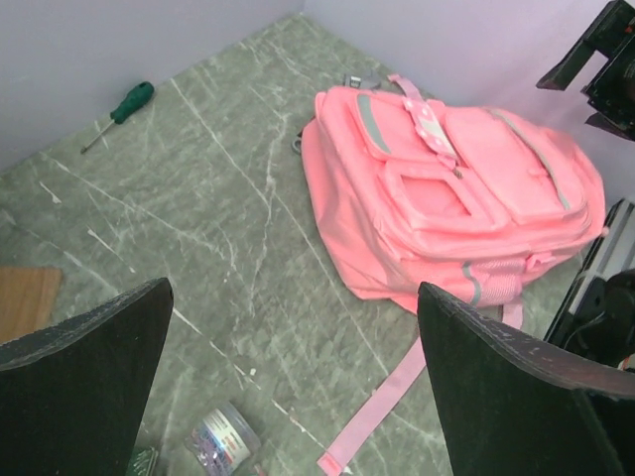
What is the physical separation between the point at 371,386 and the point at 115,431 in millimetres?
430

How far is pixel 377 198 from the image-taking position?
1.594 feet

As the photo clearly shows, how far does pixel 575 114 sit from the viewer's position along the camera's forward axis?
687mm

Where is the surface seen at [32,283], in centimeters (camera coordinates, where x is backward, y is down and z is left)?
(-49.6, 5.3, 33.7)

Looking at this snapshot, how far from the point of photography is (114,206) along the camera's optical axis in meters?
0.580

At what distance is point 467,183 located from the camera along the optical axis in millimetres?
559

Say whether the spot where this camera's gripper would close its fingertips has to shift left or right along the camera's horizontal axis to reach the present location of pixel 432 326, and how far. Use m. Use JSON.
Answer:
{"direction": "right", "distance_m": 0.043}

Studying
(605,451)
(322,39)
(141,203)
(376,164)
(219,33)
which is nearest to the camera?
(605,451)

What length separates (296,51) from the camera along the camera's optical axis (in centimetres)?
81.7

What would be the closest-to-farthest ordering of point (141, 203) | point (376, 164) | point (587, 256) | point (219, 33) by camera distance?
1. point (376, 164)
2. point (141, 203)
3. point (587, 256)
4. point (219, 33)

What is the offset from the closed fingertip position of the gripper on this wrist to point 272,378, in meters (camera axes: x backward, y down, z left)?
(-0.341, 0.143, 0.043)

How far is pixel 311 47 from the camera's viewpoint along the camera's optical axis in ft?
2.718

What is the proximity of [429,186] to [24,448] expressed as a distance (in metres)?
0.519

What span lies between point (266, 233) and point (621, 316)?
0.436 m

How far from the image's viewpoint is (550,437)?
0.068 meters

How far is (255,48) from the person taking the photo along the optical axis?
0.804 meters

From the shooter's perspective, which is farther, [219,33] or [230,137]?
[219,33]

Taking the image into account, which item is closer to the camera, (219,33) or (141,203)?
(141,203)

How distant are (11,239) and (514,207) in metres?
0.643

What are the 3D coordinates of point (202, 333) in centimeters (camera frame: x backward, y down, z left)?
(-50.6, 11.4, 13.6)

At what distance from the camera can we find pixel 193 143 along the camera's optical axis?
25.96 inches

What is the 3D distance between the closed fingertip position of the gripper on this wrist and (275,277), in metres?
0.414

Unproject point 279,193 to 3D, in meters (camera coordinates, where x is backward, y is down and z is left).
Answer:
(-0.630, -0.065, 0.056)

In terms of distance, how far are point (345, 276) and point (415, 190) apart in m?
0.136

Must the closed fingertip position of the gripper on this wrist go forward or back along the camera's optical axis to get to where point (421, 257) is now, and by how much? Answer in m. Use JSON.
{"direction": "forward", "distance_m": 0.326}

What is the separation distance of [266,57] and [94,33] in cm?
30.8

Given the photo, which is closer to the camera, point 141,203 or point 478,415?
point 478,415
